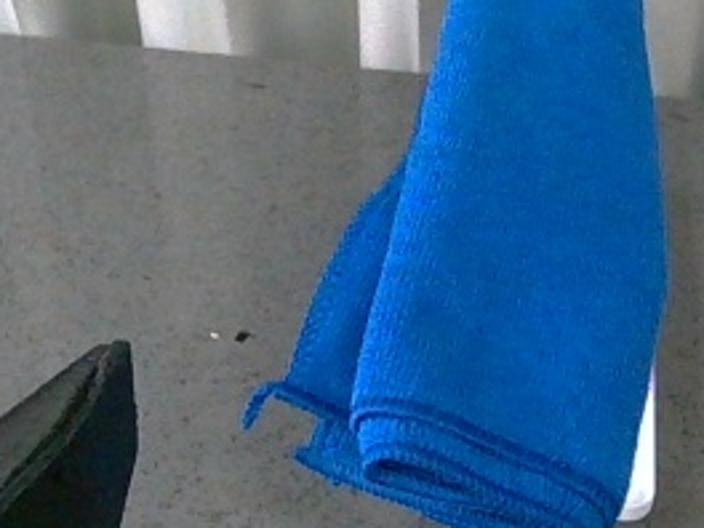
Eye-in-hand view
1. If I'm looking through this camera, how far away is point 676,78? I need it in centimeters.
71.3
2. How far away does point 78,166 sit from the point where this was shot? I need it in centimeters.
64.0
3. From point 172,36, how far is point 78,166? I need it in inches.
6.3
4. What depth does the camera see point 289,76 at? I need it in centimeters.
73.3
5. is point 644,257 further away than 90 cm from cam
Nope
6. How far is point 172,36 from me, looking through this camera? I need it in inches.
29.9
